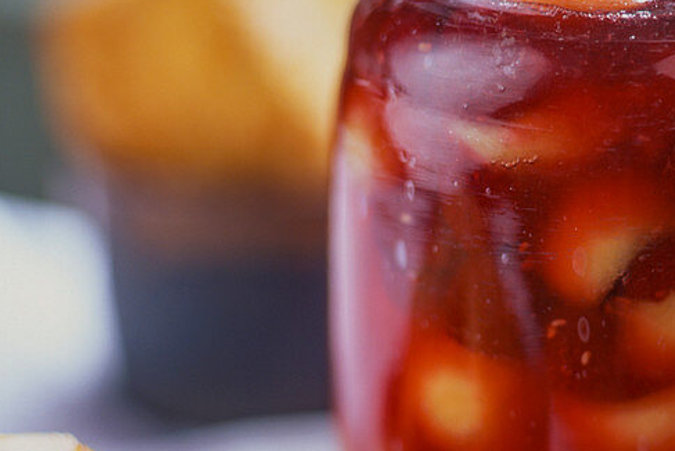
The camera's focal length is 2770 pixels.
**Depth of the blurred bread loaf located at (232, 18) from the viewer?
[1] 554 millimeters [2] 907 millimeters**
[1] 554 millimeters

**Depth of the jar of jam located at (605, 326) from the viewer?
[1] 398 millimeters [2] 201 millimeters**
[1] 398 millimeters

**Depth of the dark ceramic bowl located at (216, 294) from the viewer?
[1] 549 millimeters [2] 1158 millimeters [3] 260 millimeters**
[1] 549 millimeters

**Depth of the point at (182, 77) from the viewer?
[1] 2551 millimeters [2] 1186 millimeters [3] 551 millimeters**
[3] 551 millimeters

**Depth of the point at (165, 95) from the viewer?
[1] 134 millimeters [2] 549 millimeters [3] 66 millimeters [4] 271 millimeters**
[2] 549 millimeters

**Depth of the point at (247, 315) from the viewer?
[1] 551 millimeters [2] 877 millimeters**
[1] 551 millimeters

